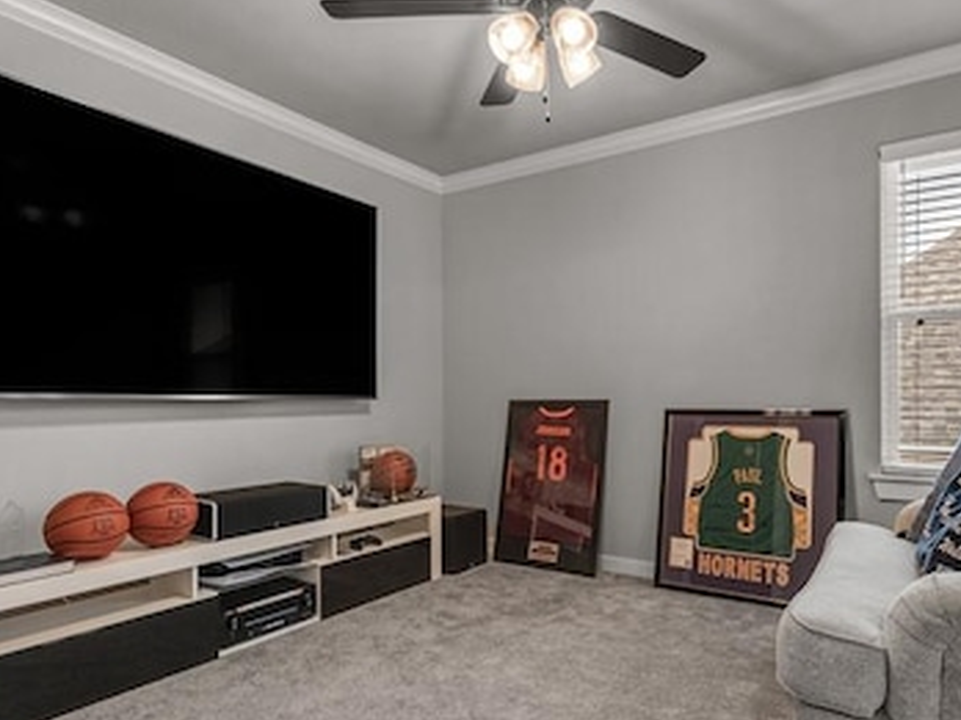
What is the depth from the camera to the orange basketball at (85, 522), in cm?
215.0
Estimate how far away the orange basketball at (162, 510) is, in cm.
236.9
